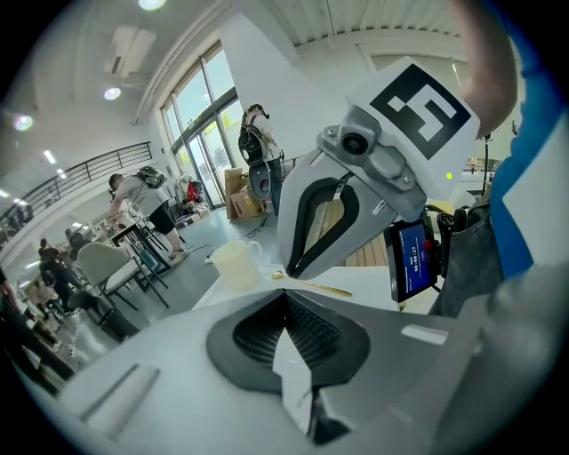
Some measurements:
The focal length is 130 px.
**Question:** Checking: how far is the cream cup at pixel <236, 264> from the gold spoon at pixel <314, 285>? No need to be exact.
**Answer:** My estimate is 7 inches.

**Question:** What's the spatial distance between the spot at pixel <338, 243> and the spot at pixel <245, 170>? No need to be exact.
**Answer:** Roughly 136 inches.

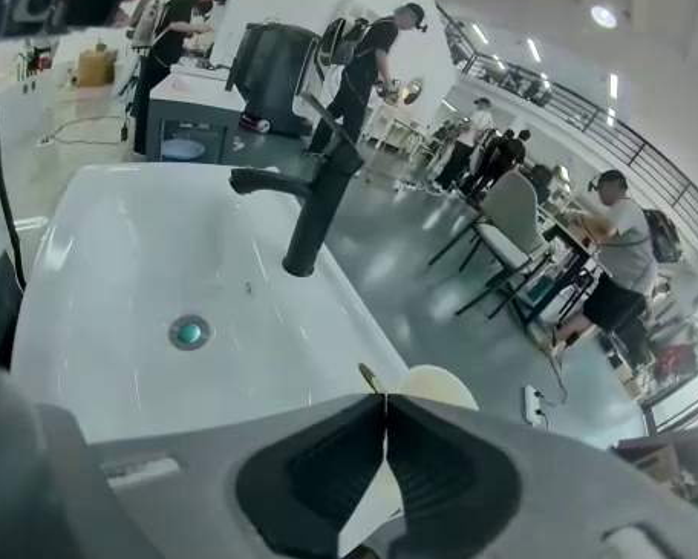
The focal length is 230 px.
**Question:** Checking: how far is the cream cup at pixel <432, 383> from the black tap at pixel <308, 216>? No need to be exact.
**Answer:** My estimate is 8 inches.

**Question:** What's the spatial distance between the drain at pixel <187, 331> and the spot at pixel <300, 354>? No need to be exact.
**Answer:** Roughly 7 inches.

